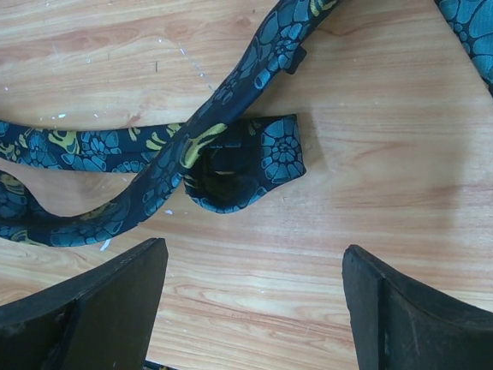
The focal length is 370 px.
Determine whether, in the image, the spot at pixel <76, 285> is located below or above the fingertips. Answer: below
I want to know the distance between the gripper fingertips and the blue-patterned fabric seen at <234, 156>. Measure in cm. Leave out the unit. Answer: 9.2
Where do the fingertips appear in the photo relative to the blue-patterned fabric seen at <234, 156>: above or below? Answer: below
